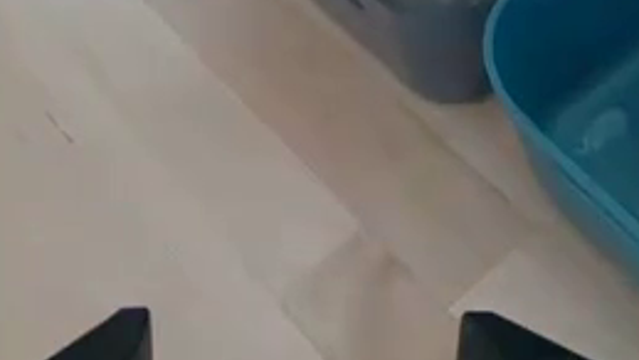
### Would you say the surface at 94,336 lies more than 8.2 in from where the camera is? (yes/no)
no

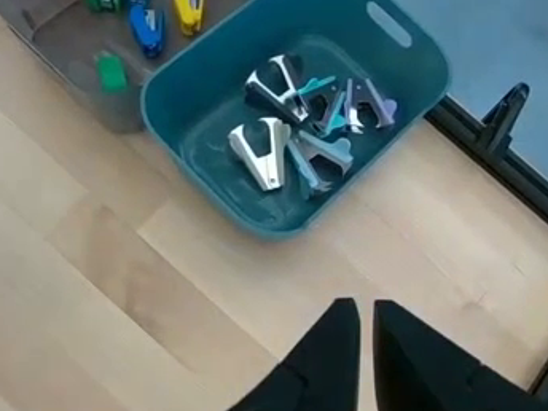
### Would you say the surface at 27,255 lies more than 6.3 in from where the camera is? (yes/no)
yes

